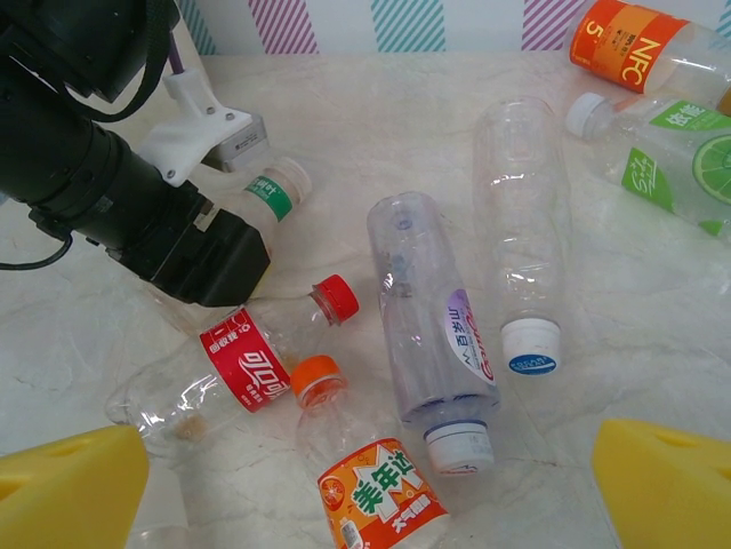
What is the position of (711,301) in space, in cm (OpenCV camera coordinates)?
(21.7, 1.6, 27.4)

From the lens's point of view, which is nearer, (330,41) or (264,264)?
(264,264)

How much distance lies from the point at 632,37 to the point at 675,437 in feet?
1.326

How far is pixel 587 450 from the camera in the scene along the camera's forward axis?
0.788 feet

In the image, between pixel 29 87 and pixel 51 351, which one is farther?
pixel 51 351

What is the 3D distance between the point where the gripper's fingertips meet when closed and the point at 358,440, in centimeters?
13.3

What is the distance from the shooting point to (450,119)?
0.440 meters

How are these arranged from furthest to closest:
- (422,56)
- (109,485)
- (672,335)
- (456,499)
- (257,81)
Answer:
(257,81) → (422,56) → (672,335) → (456,499) → (109,485)

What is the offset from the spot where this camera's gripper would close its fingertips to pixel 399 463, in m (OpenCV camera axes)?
(0.016, 0.051, 0.113)

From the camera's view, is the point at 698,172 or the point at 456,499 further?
the point at 698,172

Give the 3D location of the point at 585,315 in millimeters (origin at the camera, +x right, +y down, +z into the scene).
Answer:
(145, 25, 287)

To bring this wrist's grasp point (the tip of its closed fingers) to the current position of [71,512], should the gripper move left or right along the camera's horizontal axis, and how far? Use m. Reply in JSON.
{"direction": "left", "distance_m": 0.048}

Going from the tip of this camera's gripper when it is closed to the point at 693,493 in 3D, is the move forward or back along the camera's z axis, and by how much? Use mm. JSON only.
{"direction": "back", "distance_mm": 27}

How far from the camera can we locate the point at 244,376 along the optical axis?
257 millimetres

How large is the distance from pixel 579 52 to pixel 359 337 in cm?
33.1

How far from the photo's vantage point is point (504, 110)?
33.9cm

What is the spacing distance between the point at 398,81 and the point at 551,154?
0.249 metres

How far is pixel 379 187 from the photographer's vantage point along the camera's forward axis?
40.2 cm

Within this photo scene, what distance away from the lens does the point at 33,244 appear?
18.33 inches

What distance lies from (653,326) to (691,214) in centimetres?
8.8

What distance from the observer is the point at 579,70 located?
0.442 metres

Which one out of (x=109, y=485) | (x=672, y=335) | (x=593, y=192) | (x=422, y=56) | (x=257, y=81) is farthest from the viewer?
(x=257, y=81)

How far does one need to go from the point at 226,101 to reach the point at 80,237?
0.786ft

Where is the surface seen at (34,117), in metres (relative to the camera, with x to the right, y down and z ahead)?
(-0.146, -0.071, 0.199)

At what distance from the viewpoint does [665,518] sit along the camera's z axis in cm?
7.2

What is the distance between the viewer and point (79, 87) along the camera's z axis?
0.209 metres

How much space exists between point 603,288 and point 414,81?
1.034 ft
